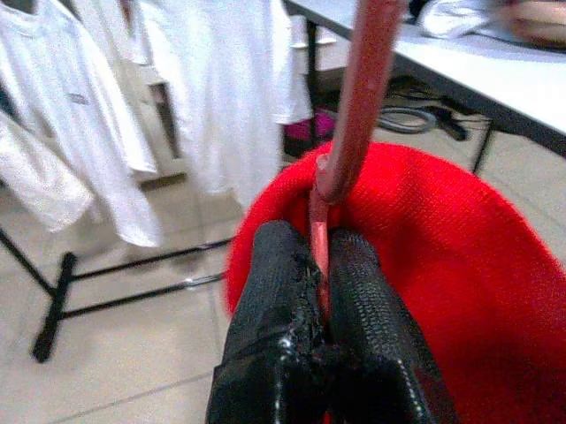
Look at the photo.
* **estimated depth of the surface at (249, 119) (cm):** 69.5
* **camera range to the surface at (546, 18) (cm):** 30.9
* **the surface at (11, 329) camera distance (cm):** 92.5
